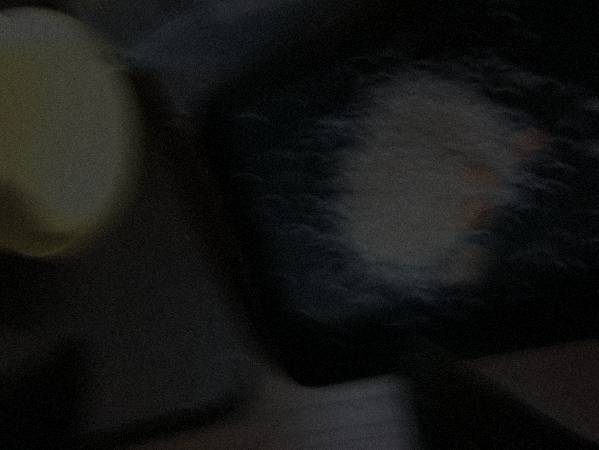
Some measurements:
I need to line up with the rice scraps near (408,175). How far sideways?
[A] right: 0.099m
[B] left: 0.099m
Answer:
[A] right: 0.099m
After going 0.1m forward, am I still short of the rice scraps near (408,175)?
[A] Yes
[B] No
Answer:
[A] Yes
